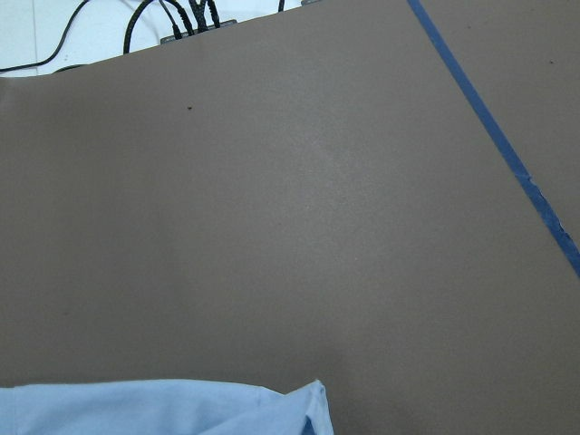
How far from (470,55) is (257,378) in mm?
302

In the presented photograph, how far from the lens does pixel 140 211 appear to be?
0.996ft

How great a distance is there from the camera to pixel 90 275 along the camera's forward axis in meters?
0.28

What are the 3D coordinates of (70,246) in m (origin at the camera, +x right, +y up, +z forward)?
(-0.156, -0.021, 0.295)

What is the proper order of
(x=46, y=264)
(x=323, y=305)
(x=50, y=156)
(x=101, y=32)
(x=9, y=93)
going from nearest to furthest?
1. (x=323, y=305)
2. (x=46, y=264)
3. (x=50, y=156)
4. (x=9, y=93)
5. (x=101, y=32)

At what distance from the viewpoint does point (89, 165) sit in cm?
32.3

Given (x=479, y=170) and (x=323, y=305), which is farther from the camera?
(x=479, y=170)

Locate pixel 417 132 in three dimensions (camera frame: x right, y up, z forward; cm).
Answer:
(9.6, 6.4, 31.9)

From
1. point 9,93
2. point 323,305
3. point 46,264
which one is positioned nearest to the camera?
point 323,305

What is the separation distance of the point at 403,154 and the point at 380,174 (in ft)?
0.08

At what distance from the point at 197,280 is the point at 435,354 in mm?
157

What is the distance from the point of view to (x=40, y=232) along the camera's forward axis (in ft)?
0.99

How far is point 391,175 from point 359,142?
0.04 meters

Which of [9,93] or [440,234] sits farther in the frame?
[9,93]

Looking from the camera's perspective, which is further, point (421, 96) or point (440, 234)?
point (421, 96)

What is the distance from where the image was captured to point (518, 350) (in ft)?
0.82

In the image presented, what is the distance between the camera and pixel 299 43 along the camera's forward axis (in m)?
0.36

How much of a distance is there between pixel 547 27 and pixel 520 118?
0.10 m

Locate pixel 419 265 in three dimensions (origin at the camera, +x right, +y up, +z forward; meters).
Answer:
(0.084, -0.033, 0.276)

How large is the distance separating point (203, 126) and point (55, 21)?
1.221 ft

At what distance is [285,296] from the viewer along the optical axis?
0.892 feet

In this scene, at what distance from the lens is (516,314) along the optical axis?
0.849 feet

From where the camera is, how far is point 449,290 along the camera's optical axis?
0.878 feet
